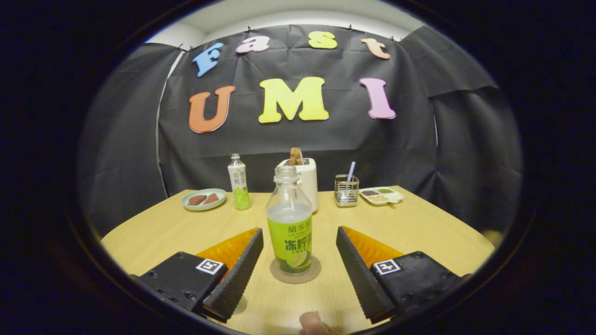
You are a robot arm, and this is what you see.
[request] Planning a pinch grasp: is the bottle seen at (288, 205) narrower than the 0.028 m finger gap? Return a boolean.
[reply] False
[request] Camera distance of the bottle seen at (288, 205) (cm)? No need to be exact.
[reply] Maybe 18 cm.
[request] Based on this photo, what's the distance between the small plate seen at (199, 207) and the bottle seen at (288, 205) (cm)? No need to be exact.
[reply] roughly 44 cm
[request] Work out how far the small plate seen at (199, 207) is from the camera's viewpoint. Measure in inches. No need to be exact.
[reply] Looks like 17 in.
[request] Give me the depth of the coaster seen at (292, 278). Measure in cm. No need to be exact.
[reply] I'd say 20 cm.
